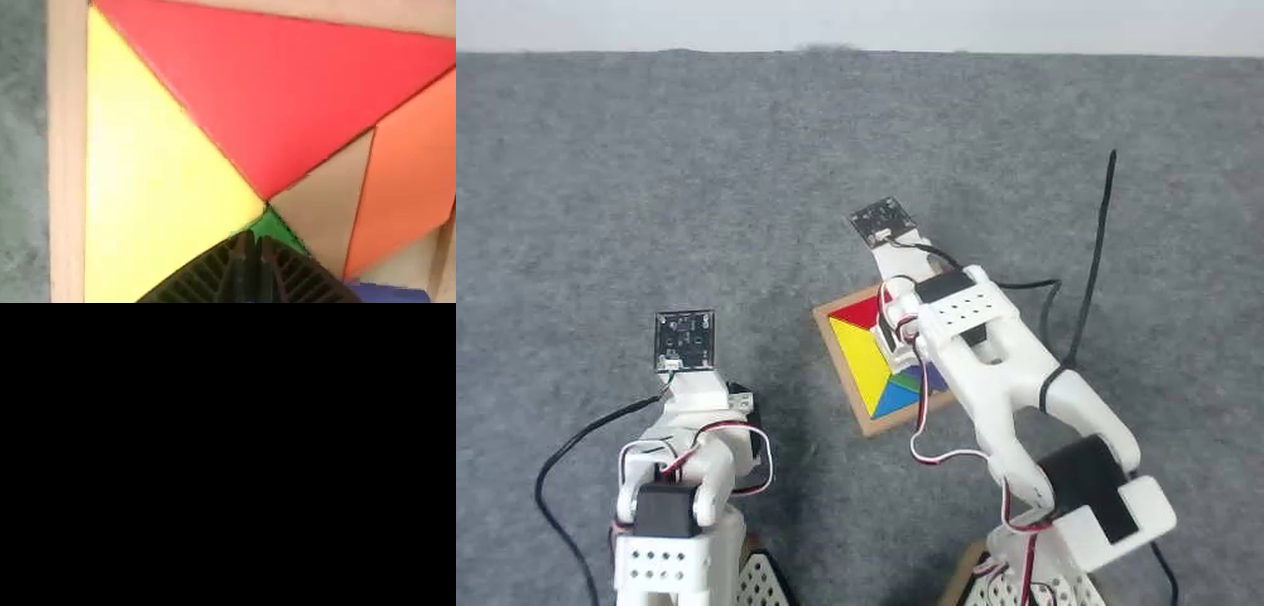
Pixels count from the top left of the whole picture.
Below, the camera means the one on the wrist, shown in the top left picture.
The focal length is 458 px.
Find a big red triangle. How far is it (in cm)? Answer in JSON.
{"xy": [279, 84], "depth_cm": 11.9}
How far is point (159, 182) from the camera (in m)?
0.128
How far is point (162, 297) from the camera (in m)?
0.098
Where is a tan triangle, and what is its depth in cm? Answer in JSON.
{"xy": [325, 206], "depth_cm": 12.8}
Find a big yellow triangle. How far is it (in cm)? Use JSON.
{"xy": [159, 186], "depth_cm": 12.8}
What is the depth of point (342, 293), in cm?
10.0
